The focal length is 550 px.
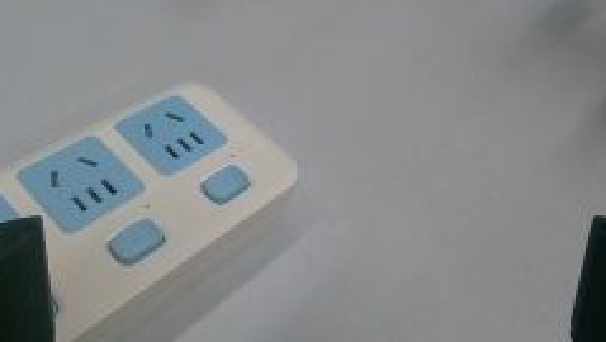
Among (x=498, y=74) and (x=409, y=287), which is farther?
(x=498, y=74)

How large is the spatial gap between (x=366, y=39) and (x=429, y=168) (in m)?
0.10

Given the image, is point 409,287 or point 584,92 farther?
point 584,92

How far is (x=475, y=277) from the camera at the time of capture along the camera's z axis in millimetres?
249

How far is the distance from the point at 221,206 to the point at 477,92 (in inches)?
7.70

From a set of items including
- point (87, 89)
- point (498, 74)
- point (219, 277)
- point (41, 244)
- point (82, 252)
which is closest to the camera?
point (41, 244)

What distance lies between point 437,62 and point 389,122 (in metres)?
0.07

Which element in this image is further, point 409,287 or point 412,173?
point 412,173

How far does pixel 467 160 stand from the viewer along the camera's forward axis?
0.972 feet

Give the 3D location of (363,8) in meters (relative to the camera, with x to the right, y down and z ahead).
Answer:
(0.038, -0.104, 0.365)

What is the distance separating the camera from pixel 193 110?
23.4 cm

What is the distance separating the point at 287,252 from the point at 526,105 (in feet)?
0.62

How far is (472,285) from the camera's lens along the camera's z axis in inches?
9.68

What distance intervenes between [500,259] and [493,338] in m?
0.04

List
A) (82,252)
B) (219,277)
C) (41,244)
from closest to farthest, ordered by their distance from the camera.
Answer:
(41,244)
(82,252)
(219,277)

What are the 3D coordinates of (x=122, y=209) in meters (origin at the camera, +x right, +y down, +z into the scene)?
(-0.065, 0.014, 0.194)

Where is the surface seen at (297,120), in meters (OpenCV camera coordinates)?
(-0.003, -0.026, 0.286)

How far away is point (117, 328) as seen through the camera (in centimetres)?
18.1

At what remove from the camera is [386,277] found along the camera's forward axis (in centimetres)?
23.8

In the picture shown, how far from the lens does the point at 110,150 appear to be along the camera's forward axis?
0.21m

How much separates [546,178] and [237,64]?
0.18 metres

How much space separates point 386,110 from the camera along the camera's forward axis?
30.7 cm

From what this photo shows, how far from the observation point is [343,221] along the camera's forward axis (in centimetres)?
25.2
